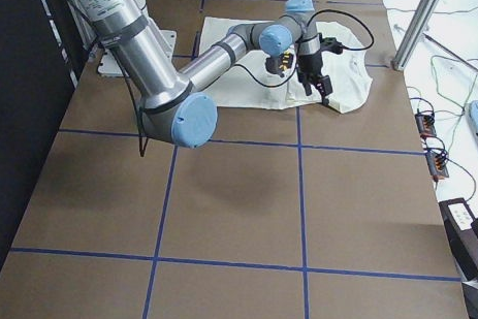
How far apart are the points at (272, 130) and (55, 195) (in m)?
0.703
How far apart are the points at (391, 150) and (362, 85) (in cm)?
29.1
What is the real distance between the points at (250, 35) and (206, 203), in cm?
49.2
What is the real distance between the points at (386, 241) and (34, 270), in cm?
95.1
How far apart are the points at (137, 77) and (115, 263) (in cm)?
53.8
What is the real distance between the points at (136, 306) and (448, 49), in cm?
160.4
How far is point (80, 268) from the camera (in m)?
1.005
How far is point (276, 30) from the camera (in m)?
0.973
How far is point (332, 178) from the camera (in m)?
1.168
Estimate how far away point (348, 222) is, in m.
1.087
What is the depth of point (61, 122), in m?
1.303
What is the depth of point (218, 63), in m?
1.002
